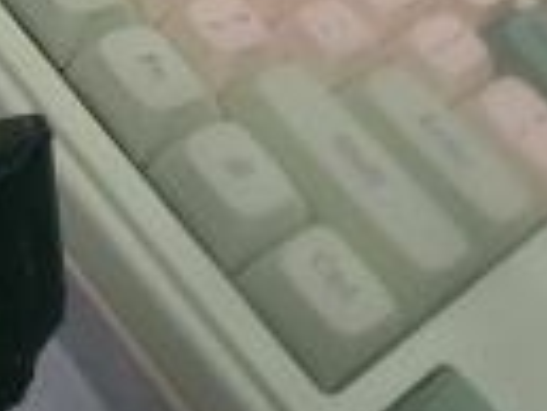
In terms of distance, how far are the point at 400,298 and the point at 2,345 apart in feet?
0.249

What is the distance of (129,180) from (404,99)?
5.2 cm

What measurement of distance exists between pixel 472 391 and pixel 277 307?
0.032 m

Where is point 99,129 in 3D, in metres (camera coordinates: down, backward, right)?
(-0.013, -0.153, -0.028)

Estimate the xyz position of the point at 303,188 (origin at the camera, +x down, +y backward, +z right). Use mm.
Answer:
(-3, -155, 5)

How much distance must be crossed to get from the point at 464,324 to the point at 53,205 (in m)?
0.077

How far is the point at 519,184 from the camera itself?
164mm

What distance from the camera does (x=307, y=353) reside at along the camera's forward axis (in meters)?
0.140

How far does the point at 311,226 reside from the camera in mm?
153

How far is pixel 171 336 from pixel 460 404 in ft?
0.145

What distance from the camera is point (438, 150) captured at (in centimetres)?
16.2

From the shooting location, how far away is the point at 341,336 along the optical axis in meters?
0.138

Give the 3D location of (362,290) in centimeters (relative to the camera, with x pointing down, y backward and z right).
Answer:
(1.3, -14.2, 1.4)

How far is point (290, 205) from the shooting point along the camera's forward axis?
147 millimetres

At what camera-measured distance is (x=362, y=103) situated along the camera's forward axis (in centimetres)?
16.5

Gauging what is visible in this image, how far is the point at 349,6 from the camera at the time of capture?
182 mm

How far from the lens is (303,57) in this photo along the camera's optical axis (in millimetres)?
170

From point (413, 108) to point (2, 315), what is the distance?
0.322 ft
